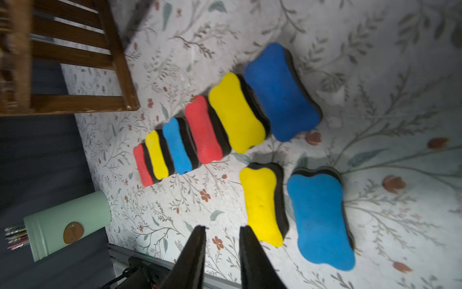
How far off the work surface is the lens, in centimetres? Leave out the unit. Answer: 15.4
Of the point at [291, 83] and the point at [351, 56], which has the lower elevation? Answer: point at [351, 56]
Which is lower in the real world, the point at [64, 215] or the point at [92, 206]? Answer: point at [92, 206]
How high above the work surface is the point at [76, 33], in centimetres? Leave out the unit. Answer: 6.5
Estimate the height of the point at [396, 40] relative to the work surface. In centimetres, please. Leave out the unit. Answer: 0.0
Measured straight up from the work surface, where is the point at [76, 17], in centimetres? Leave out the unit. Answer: 5.8
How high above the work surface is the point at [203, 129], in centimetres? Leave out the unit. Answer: 2.1
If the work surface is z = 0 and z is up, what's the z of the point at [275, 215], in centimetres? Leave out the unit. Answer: 2.1
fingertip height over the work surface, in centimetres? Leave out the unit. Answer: 8.7
